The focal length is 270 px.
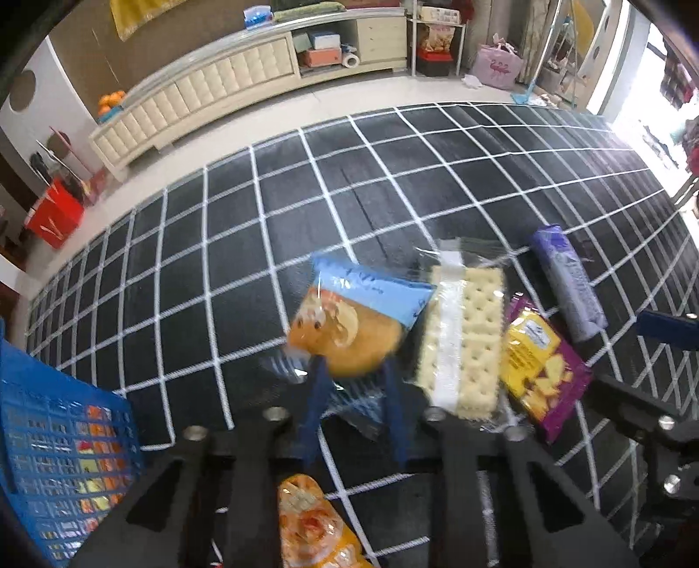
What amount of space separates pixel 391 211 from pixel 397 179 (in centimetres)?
3.3

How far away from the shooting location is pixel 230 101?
0.96 m

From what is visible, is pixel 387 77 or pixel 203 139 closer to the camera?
pixel 203 139

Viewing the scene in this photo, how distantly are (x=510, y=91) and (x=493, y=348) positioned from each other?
1751 millimetres

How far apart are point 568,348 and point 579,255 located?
0.285 ft

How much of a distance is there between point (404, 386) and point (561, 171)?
0.887ft

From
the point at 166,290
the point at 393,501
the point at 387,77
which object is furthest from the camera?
the point at 387,77

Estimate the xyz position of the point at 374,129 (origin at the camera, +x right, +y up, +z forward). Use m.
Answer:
(0.020, 0.155, 0.220)

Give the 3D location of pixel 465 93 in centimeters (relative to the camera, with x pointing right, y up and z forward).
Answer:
(57.3, 103.0, 100.7)

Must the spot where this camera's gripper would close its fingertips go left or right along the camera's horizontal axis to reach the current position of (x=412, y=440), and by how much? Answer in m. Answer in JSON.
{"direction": "right", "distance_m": 0.017}

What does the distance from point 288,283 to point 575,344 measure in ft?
0.64

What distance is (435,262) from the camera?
161 millimetres

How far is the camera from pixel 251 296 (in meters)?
0.16

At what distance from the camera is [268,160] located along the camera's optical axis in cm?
21.5

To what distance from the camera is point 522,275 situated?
0.504 feet

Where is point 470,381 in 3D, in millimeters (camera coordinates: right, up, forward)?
(56, -42, 116)

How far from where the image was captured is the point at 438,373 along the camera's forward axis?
4.73 inches

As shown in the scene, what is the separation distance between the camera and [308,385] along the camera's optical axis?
91 mm

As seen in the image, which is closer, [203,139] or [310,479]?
[310,479]

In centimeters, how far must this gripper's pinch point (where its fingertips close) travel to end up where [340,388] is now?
1.9

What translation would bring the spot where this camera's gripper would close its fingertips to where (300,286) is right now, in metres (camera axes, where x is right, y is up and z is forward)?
(-0.033, 0.039, 0.032)

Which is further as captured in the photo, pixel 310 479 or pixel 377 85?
pixel 377 85

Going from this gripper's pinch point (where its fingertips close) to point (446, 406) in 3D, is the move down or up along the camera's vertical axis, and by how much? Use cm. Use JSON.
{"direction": "down", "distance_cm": 1.9}

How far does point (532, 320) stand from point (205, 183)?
0.29 metres

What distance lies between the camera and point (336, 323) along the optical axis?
12.1 centimetres

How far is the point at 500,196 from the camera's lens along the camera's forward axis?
0.18m

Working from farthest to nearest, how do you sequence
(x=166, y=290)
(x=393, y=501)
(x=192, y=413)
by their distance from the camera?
(x=166, y=290), (x=192, y=413), (x=393, y=501)
